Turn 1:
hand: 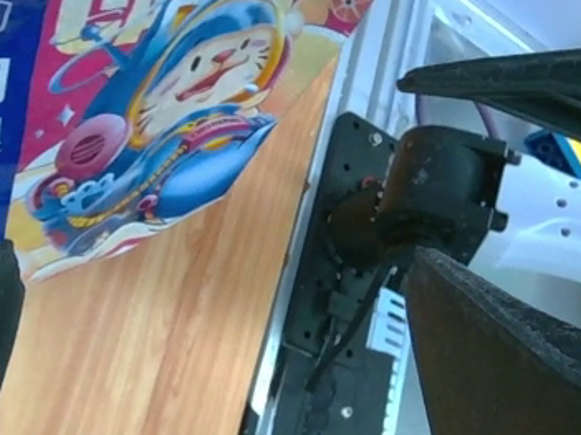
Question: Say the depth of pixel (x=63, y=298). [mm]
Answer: 436

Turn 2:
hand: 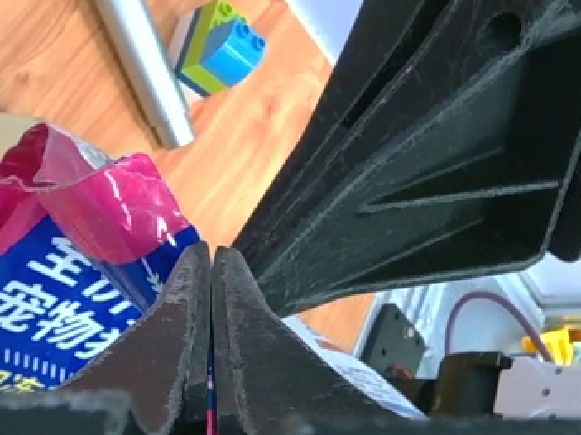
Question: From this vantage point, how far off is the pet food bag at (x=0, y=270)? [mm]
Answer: 207

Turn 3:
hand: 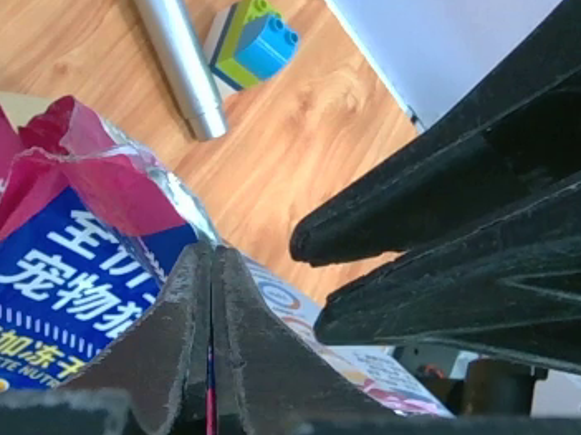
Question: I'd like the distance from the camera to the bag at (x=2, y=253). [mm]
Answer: 221

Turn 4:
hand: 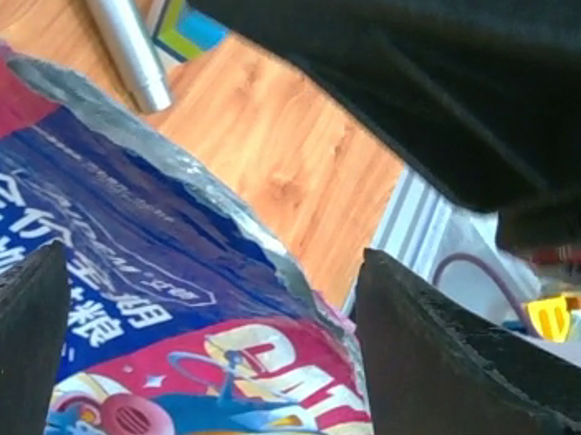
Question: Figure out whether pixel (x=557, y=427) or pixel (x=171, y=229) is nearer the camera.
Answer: pixel (x=557, y=427)

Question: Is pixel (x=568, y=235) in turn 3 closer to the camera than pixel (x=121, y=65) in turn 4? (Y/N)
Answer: Y

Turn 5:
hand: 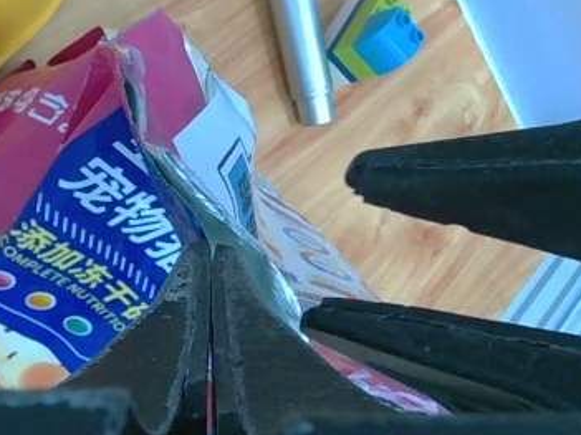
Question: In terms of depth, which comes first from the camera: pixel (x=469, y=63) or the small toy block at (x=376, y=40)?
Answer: small toy block at (x=376, y=40)

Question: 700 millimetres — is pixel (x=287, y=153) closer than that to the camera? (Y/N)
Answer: Y

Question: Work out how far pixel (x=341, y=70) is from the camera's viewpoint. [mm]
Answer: 531

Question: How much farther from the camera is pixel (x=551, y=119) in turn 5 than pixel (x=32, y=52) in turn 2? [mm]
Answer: 301

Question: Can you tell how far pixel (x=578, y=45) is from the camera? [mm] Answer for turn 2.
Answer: 149

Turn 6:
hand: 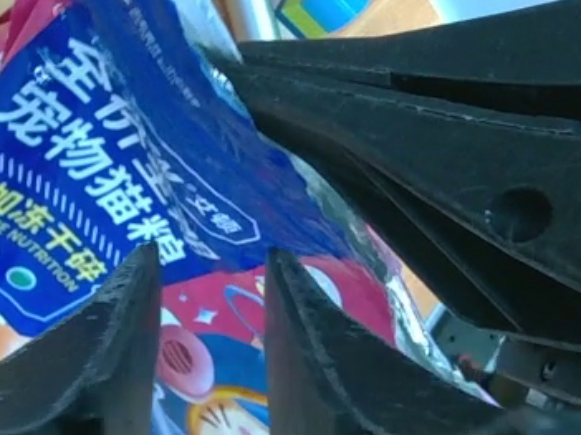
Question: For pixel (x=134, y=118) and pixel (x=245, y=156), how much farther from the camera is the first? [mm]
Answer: 34

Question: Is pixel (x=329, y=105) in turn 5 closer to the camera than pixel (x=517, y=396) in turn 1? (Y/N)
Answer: N

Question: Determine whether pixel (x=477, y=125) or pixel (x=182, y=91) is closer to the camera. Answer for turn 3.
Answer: pixel (x=477, y=125)

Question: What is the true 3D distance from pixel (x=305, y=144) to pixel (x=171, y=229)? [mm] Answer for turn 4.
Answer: 467

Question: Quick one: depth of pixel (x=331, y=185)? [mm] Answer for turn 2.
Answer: 151

